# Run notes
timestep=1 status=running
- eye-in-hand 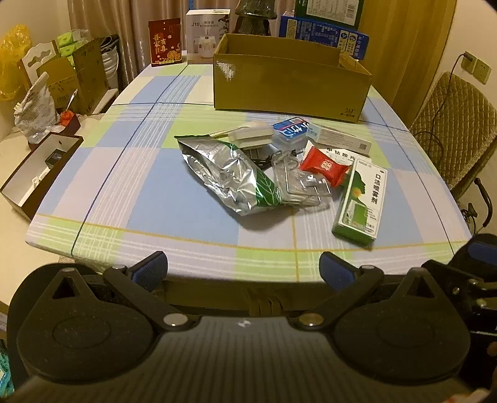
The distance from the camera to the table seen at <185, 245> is 27.1 centimetres.
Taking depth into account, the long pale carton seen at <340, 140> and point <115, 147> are 40.5 centimetres apart.
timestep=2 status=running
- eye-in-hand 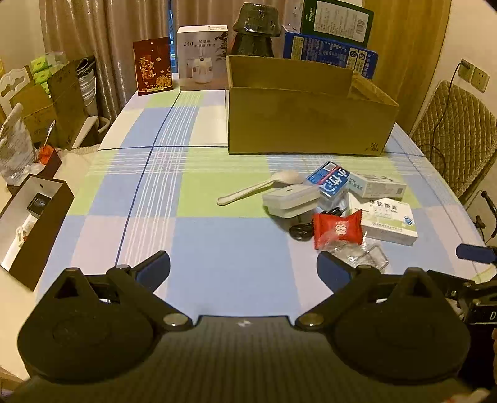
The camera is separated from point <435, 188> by 39.0 centimetres.
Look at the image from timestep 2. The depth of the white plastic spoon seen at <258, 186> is 34.4 centimetres.
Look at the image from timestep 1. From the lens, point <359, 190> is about 28.8 centimetres away.
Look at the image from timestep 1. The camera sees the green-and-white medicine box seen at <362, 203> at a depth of 28.0 centimetres.
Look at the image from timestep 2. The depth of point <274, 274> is 25.9 centimetres.
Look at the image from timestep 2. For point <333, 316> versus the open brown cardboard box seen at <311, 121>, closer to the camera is point <333, 316>.
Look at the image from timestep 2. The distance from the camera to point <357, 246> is 25.8 centimetres.
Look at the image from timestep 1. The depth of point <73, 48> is 86.6 centimetres.
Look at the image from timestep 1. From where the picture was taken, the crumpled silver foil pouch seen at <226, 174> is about 30.5 centimetres away.
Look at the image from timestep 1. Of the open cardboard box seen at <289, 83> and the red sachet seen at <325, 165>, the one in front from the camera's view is the red sachet.
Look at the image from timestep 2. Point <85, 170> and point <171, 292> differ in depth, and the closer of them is point <171, 292>.
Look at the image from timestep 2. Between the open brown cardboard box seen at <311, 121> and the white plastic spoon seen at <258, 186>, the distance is 14.8 centimetres.
